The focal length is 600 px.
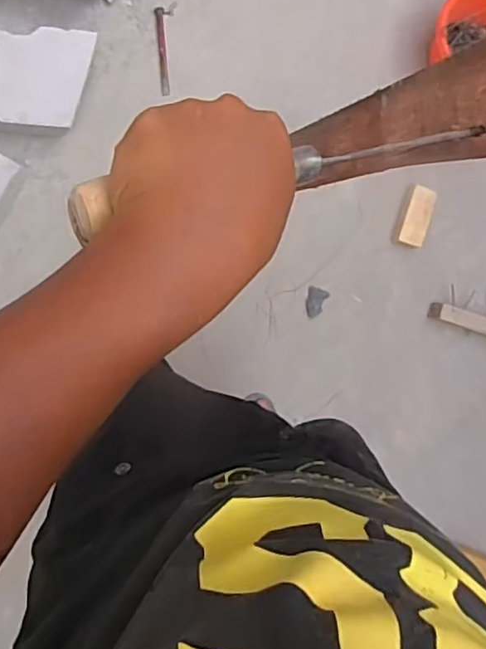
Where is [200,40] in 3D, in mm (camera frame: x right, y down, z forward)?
(-96, -632, 1236)

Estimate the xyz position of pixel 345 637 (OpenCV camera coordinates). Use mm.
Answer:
(38, 117, 251)

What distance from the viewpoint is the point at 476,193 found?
1.31 meters

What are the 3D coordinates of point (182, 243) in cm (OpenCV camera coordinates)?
(-2.5, -3.5, 23.7)

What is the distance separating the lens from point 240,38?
1256 millimetres

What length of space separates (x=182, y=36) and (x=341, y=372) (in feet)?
2.66

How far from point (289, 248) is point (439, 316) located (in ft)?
1.20

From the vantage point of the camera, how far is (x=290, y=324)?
1.33 m

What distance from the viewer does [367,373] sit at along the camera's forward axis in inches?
53.86

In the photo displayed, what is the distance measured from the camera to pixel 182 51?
1.23 m

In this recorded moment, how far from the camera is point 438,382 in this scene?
54.08 inches

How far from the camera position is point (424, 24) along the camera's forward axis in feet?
4.14

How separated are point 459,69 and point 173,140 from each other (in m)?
0.20

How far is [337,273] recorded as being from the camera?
52.92 inches

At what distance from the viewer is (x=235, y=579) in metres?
0.28

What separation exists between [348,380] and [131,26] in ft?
2.97
